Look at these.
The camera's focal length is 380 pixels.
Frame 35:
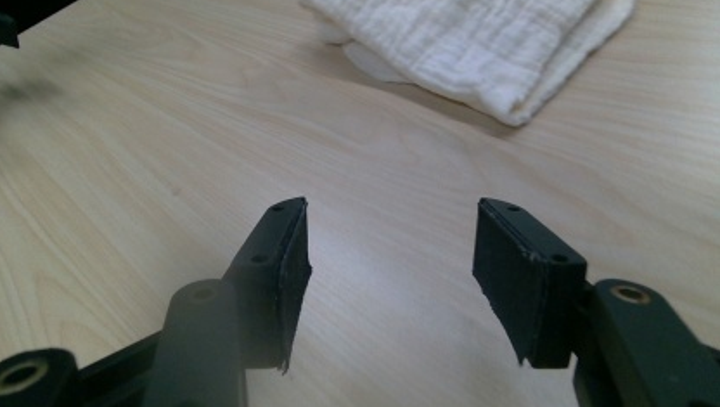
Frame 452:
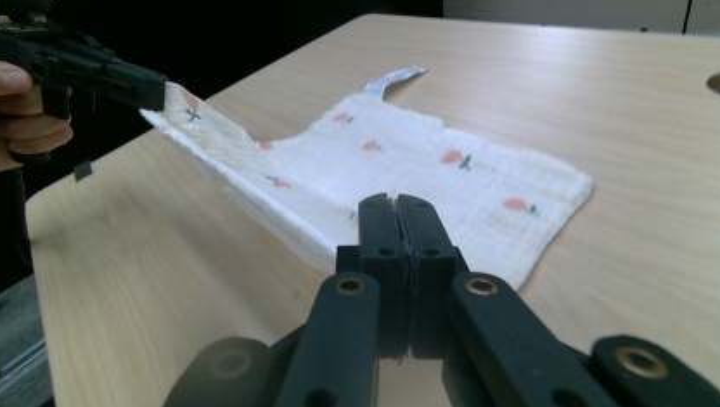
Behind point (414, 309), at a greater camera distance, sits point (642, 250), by 139 millimetres.
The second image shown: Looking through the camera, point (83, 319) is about 285 millimetres away.
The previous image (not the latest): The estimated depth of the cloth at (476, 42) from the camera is 200 millimetres.
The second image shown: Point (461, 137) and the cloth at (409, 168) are 59 millimetres apart.
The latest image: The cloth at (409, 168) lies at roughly 325 millimetres from the camera.
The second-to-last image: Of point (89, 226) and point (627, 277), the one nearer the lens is point (627, 277).
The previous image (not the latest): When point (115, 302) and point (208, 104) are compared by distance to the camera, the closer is point (115, 302).
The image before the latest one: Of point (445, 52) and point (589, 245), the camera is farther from point (445, 52).
